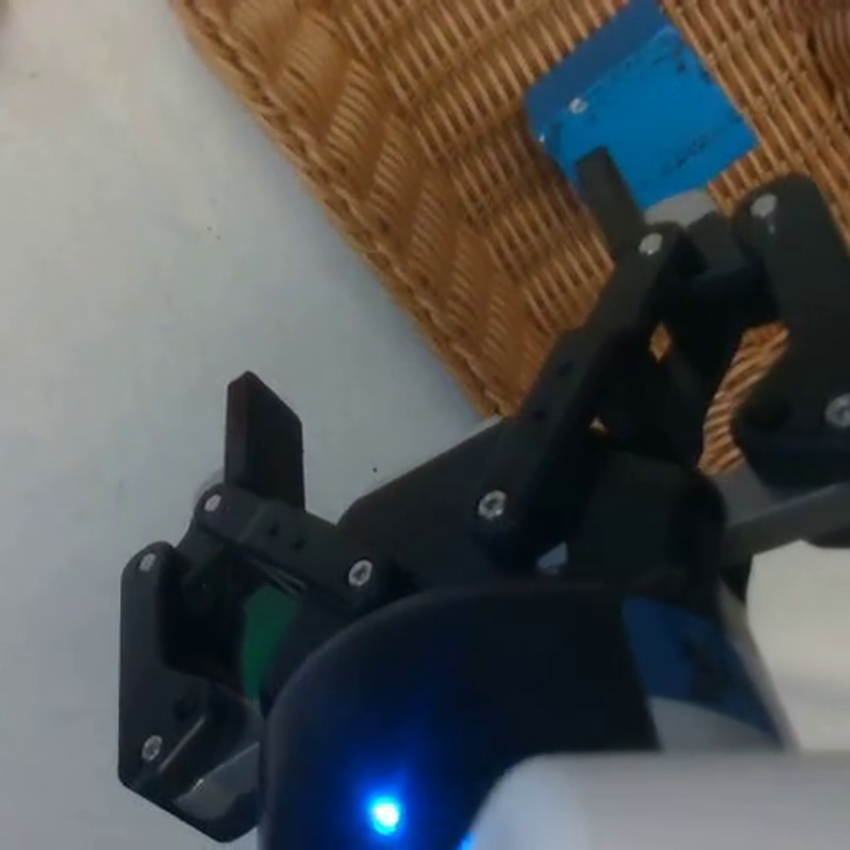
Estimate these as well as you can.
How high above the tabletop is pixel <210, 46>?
Its height is 0.065 m.
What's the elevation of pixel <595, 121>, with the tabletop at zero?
It's 0.065 m up.
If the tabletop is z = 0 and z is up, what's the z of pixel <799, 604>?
Its height is 0.000 m.
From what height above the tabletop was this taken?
The camera is at 0.408 m.
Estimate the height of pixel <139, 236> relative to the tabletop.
Its height is 0.000 m.
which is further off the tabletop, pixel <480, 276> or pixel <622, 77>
It's pixel <622, 77>.
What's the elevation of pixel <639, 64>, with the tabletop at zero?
Its height is 0.065 m.
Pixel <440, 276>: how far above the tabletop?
Its height is 0.049 m.
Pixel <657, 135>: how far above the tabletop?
It's 0.067 m up.
